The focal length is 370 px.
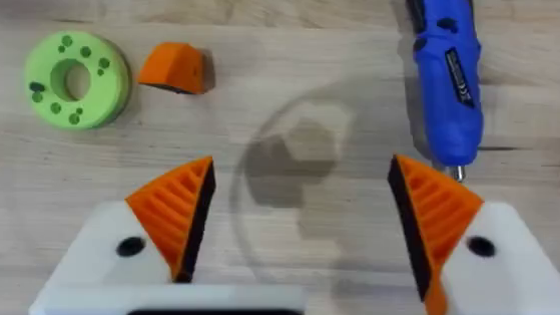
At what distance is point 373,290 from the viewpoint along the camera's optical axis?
352 millimetres

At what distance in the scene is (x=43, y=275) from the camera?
37.7 centimetres

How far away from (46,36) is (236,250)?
0.892ft

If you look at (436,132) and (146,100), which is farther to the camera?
(146,100)

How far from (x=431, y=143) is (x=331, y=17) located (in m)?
0.145

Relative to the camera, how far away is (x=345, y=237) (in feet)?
1.145

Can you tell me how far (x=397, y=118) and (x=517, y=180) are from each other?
12.6cm

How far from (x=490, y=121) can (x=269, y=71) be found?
0.209 m

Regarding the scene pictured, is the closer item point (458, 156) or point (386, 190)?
point (458, 156)

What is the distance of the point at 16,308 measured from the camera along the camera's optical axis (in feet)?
1.256

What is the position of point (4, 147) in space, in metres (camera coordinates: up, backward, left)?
(0.009, -0.368, 0.267)

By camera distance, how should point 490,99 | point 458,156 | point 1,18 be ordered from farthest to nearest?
point 1,18 → point 490,99 → point 458,156

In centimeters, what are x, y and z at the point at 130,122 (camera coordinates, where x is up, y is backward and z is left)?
(3.3, -35.6, 14.2)

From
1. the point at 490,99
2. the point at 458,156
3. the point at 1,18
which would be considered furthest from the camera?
the point at 1,18

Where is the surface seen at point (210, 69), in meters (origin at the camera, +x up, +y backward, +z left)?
(0.082, -0.345, 0.064)

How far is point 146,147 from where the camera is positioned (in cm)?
35.7

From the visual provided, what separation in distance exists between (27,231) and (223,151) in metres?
0.211

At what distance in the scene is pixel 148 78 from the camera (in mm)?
262

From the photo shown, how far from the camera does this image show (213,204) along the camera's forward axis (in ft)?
1.167

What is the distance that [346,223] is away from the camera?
34.8 centimetres

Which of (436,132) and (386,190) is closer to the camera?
(436,132)

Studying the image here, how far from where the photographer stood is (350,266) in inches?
13.83

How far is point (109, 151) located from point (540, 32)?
416 mm
